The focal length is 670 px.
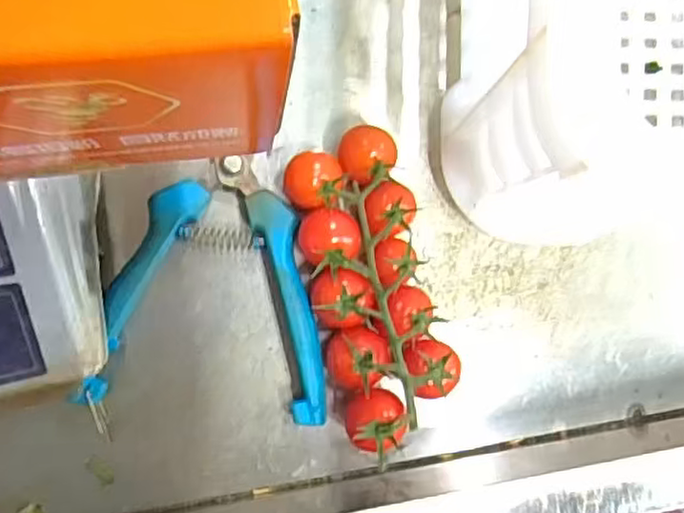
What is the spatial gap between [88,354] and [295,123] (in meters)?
0.139

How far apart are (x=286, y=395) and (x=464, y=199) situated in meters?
0.123

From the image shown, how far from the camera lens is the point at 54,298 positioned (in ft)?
0.799

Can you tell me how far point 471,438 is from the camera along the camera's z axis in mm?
318

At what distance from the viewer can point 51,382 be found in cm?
25.8

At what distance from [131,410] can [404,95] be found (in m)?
0.194

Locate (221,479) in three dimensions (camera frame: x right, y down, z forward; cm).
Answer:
(-5.4, 10.0, 30.1)

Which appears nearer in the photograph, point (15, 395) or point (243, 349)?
point (15, 395)

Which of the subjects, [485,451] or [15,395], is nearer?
[15,395]

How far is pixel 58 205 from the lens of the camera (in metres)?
0.243

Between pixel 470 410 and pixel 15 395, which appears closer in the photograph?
pixel 15 395

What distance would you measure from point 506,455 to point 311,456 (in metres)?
0.093

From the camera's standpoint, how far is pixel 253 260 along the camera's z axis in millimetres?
311

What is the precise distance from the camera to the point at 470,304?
324 millimetres

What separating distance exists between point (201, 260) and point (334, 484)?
0.119 metres

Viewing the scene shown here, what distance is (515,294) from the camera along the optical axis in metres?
0.328

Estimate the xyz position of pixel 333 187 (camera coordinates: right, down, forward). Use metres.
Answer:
(-0.004, -0.030, 0.294)

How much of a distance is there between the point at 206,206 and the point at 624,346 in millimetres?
215

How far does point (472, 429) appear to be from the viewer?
319 millimetres

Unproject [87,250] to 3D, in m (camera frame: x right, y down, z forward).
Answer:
(-0.101, -0.002, 0.267)

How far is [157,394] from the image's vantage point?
0.302m
